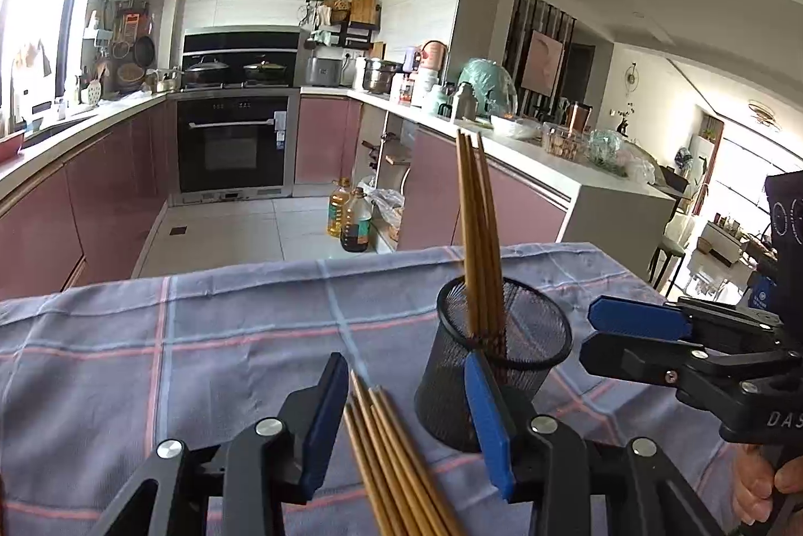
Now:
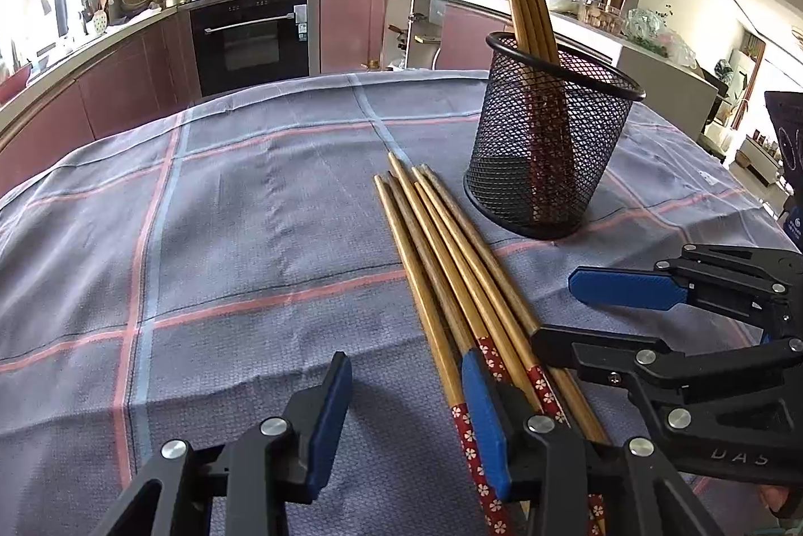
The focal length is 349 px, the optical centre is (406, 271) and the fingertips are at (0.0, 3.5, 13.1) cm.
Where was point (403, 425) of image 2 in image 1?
out of view
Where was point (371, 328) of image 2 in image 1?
[340, 533]
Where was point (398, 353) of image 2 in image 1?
out of view
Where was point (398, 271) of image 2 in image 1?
[360, 490]
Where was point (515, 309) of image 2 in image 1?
[444, 520]
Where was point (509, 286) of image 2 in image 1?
[440, 503]
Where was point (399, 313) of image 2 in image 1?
[361, 523]
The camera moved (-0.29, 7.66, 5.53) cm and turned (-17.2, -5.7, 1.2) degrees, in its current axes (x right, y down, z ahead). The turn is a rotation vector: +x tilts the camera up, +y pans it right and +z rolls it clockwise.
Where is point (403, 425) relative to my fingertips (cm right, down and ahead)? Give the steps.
Same point in image 1: out of view, so can't triangulate
Depth by eye ≈ 11.8 cm
Right of the camera ≈ -0.1 cm
Down from the camera ≈ 5.6 cm
From the fingertips = (right, down, depth) - fingertips = (-0.1, 5.6, 11.8) - (0.0, 3.5, 13.1) = (-0.1, 2.1, -1.3) cm
Between the fingers? maybe
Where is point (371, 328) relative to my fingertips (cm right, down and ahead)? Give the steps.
Same point in image 1: (340, 533)
Lens distortion: too large to triangulate
Depth by eye ≈ 14.4 cm
Right of the camera = (x - centre x) · depth / focal length = (371 - 406) · 14.4 / 349 = -1.4 cm
Down from the camera = (y - centre y) · depth / focal length = (328 - 271) · 14.4 / 349 = 2.4 cm
From the fingertips = (right, down, depth) - fingertips = (-1.4, 2.4, 14.4) - (0.0, 3.5, 13.1) = (-1.4, -1.1, 1.3) cm
Between the fingers? no
